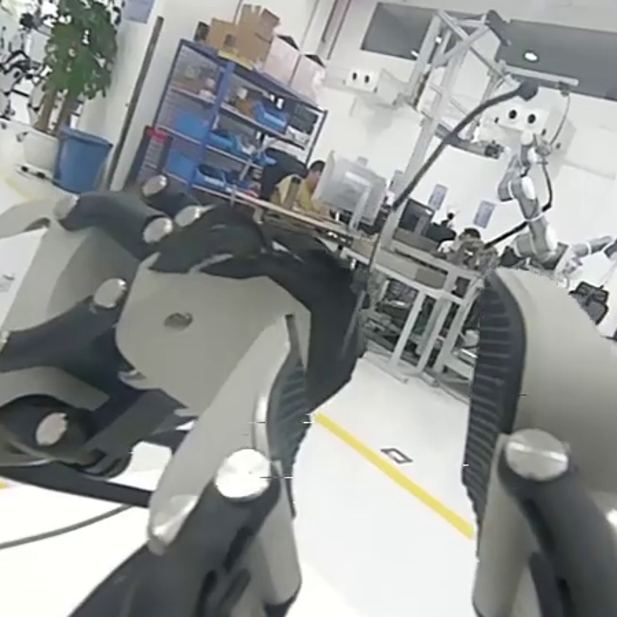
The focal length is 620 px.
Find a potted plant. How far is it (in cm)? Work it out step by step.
Pixel: (83, 29)
Opposite edges: (42, 61), (112, 76)
Size in the image = √((112 - 42)² + (76 - 61)²) = 72 px
Actual size ≈ 56.4 cm
Distance = focal length × actual size / size in the image = 620 × 56.4 / 72 = 485.7 cm
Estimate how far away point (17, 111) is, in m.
5.699
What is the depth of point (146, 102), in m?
4.800
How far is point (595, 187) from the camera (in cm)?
645.2
